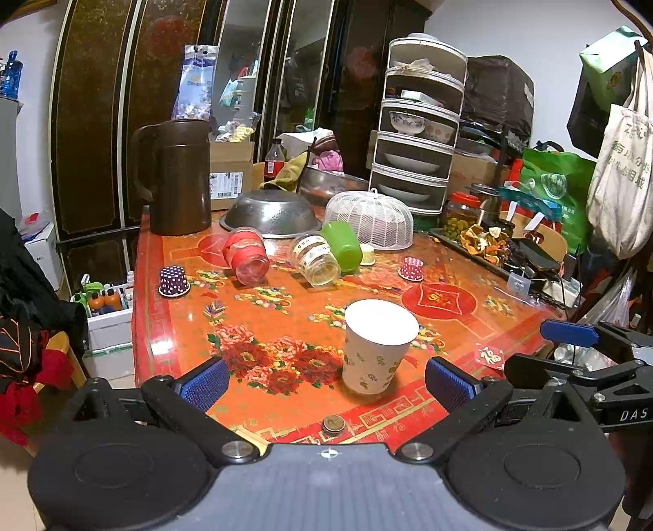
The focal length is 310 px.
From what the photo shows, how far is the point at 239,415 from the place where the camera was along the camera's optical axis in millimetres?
257

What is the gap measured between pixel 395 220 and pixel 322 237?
22.4 cm

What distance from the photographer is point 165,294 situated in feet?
1.309

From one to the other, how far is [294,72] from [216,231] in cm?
99.5

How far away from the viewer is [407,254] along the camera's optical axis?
0.672 metres

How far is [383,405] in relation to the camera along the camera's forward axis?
29.0 cm

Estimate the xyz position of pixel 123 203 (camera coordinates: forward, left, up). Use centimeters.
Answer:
(100.3, 83.0, 34.8)

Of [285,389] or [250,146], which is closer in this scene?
[285,389]

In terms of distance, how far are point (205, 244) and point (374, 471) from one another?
602mm

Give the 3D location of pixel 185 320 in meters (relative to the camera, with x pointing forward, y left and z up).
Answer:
(0.365, 0.183, -0.042)

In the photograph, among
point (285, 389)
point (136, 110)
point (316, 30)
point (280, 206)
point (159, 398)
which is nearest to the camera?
point (159, 398)

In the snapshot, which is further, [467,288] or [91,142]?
[91,142]

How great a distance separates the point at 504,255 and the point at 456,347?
15.52 inches

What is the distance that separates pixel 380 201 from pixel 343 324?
1.183 ft

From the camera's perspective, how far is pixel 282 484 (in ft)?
0.162

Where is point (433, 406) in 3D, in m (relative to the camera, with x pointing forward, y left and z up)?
(0.294, -0.114, -0.126)

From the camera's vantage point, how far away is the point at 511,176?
1.055m

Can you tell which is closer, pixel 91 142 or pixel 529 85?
pixel 91 142

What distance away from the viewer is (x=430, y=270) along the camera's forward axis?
60.9 cm

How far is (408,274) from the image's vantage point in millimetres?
543

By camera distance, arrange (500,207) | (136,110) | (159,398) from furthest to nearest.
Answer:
1. (136,110)
2. (500,207)
3. (159,398)

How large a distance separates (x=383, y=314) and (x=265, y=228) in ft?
1.425

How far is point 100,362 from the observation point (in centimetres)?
96.8
